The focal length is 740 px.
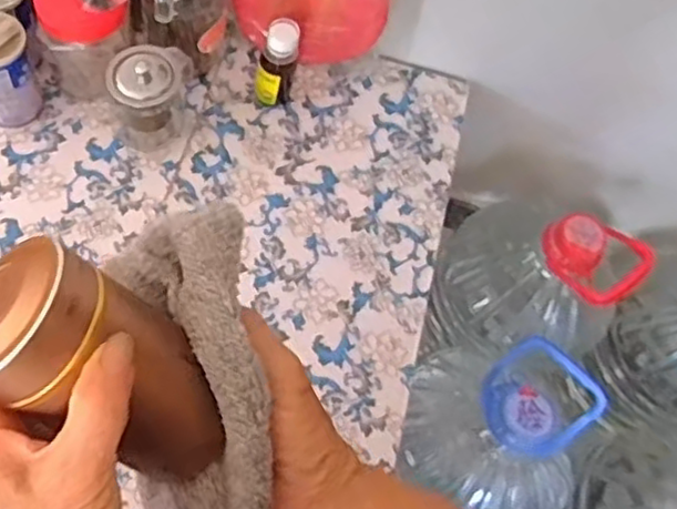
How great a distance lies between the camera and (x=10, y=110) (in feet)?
2.389

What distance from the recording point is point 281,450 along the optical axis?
1.130 feet

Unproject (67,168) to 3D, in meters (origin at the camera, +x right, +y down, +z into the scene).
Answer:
(-0.295, -0.092, 0.772)

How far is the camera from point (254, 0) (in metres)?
0.804

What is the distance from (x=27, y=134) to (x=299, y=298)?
1.154ft

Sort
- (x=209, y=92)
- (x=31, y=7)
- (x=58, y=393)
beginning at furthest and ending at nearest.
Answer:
(x=209, y=92) → (x=31, y=7) → (x=58, y=393)

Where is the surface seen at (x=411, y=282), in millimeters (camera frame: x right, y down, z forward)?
(72, 26, 793)

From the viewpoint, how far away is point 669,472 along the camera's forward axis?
1005mm

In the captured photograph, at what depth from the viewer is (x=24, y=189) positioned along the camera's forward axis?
752 mm

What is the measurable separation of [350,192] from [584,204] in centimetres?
39.5

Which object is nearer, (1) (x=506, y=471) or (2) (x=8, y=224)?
(2) (x=8, y=224)

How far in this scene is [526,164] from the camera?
3.413 ft

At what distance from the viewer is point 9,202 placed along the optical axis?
29.25 inches

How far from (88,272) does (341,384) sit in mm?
473

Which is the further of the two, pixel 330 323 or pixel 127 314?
pixel 330 323

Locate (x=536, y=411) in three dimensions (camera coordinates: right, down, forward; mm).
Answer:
(204, 161, 859)

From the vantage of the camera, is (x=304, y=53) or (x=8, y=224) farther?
(x=304, y=53)

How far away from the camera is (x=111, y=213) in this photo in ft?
2.505

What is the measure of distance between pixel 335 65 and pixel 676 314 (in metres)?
0.595

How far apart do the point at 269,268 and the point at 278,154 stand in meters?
0.136

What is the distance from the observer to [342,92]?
0.869m

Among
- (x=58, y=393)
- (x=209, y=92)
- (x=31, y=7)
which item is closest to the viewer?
(x=58, y=393)

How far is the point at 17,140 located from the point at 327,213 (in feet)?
1.159
